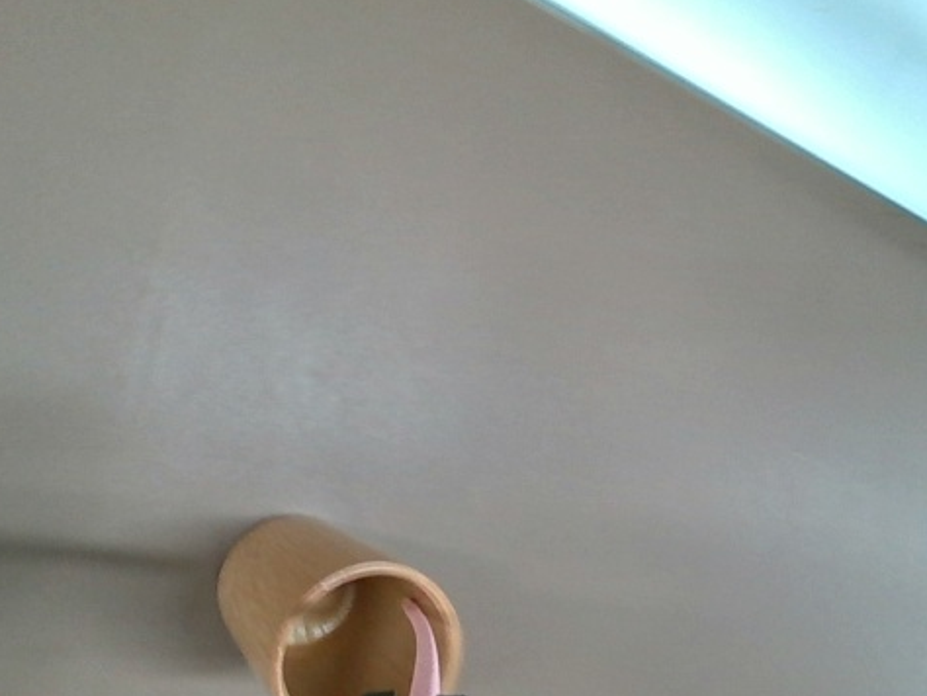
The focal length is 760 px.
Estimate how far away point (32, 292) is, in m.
0.344
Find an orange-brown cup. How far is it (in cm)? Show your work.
Pixel: (309, 599)
Endpoints: (254, 668), (417, 570)
Apparent size = √((417 - 254)² + (668 - 570)²) = 190 px
True size ≈ 7.8 cm
Distance = focal length × true size / apparent size = 760 × 7.8 / 190 = 31.2 cm
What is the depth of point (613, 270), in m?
0.479
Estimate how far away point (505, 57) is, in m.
0.431
